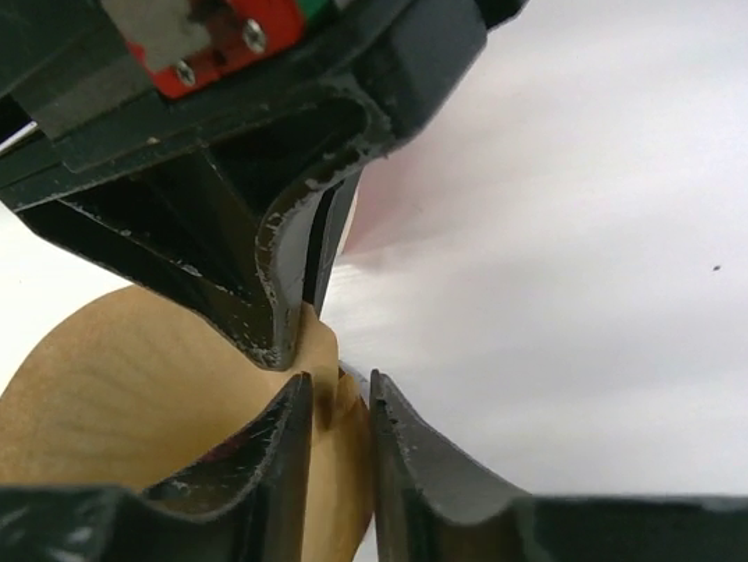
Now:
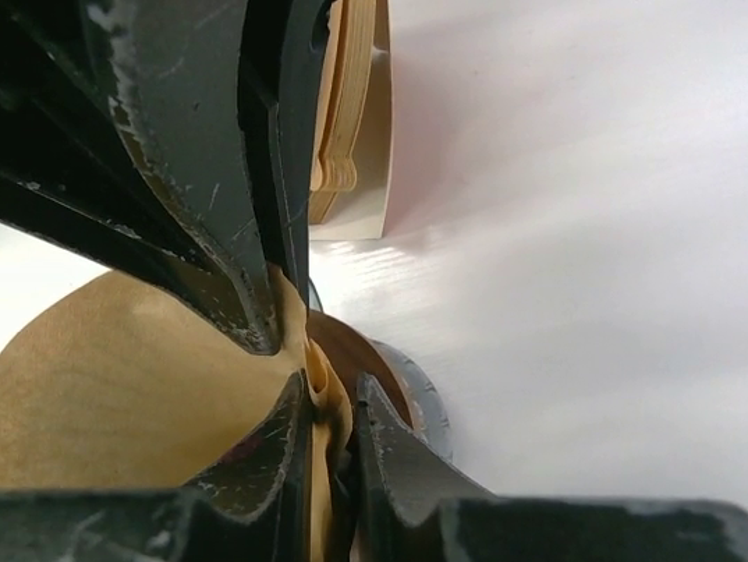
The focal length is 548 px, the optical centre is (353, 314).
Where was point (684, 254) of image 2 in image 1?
[608, 288]
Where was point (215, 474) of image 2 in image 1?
on the gripper
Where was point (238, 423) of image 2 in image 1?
[224, 431]
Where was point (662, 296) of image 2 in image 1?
[588, 324]
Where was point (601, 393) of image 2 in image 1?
[533, 409]
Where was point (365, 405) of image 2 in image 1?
on the gripper
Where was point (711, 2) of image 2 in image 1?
[637, 68]
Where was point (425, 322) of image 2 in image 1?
[378, 338]
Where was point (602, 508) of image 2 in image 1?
on the gripper
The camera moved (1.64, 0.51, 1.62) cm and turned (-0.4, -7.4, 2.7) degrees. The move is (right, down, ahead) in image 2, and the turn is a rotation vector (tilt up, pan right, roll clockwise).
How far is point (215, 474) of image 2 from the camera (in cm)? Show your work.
In image 1: it moves with the camera, so can't triangulate
Depth ~ 8.2 cm
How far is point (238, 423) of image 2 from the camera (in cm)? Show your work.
In image 1: (224, 431)
Lens distortion: small
Without the rotation = (224, 431) rotated by (0.4, 7.4, -2.7) degrees = (302, 429)
Shift in x = 302 - 238 = 64 px
Pixels from centre = 302 - 353 = -51 px
Depth = (focal length * move right - pixels from centre * move ahead) / shift = (548 * 1.64 - (-51) * 1.62) / 64 = (898.72 - (-82.62)) / 64 = 981.34 / 64 = 15.3 cm
